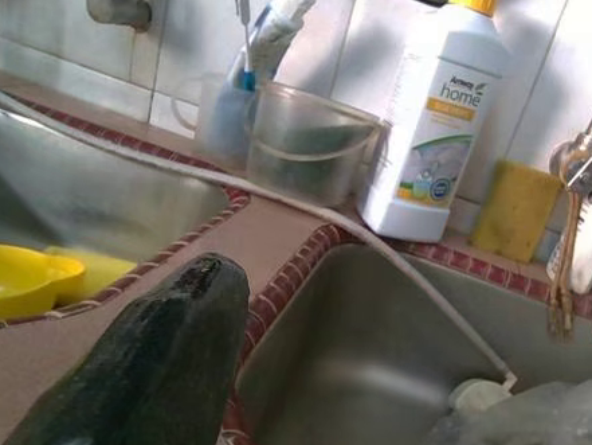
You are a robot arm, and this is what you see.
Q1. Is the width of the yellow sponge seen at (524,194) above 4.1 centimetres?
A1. Yes.

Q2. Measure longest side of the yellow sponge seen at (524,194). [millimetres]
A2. About 90 millimetres.

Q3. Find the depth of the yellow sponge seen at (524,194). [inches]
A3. About 20.7 inches.

